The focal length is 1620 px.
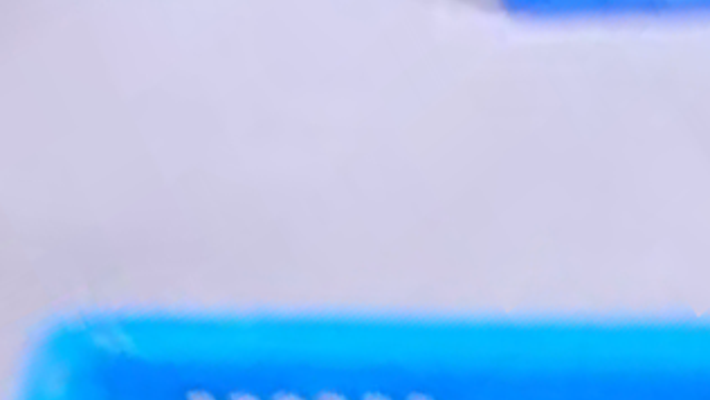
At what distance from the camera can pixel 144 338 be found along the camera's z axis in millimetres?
651

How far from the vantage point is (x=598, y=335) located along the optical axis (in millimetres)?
656

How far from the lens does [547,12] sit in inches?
116.50

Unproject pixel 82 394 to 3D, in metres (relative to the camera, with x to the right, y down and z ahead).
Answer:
(-0.107, 0.076, 0.645)

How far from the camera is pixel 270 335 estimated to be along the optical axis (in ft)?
2.12

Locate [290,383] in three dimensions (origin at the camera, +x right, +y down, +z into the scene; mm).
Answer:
(-26, 76, 673)

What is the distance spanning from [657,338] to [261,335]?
0.528ft

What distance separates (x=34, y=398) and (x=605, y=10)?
2372mm

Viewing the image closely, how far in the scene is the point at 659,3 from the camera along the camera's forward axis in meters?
2.90

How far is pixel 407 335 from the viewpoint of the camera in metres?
0.65

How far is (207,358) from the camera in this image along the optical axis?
0.65 metres

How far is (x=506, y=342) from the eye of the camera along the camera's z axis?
0.65m

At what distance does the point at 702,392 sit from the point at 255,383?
0.19m

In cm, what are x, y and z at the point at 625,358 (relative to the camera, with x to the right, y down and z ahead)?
(11.1, 6.5, 65.7)

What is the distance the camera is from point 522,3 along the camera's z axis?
2.93m
